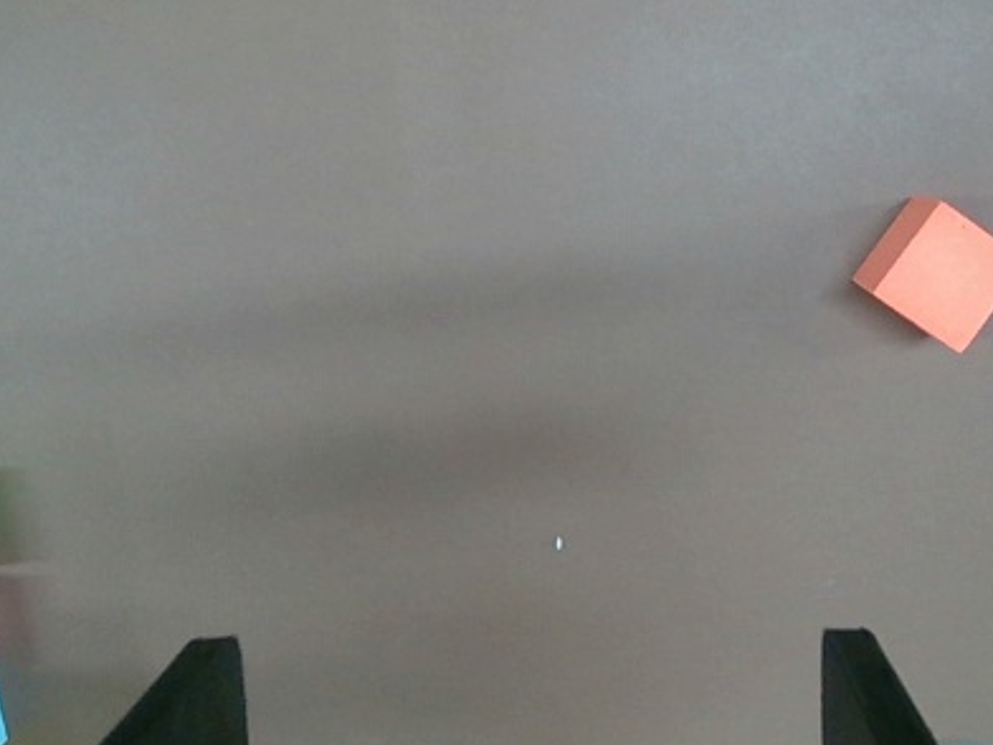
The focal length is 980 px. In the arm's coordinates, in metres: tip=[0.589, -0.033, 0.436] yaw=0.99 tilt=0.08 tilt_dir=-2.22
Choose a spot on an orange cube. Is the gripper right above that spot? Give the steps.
Orange cube: pixel (938, 269)
Where the gripper would land: (631, 310)
Offset right in the image ~ 0.169 m
Offset up in the image ~ 0.028 m
Image right, in the arm's axes = (cos(yaw), sin(yaw)) = (cos(0.99), sin(0.99)) = (0.549, 0.836)
Image up, in the arm's axes = (-sin(yaw), cos(yaw)) = (-0.836, 0.549)
Move = offset right * image right + offset up * image up = 0.169 * (0.549, 0.836) + 0.028 * (-0.836, 0.549) = (0.069, 0.157) m
Target = tip + move = (0.589, -0.033) + (0.069, 0.157) = (0.658, 0.124) m
Distance to move = sqrt(0.069**2 + 0.157**2) = 0.171 m
Lined up (within 0.02 m)? 0.171 >= 0.02, so no
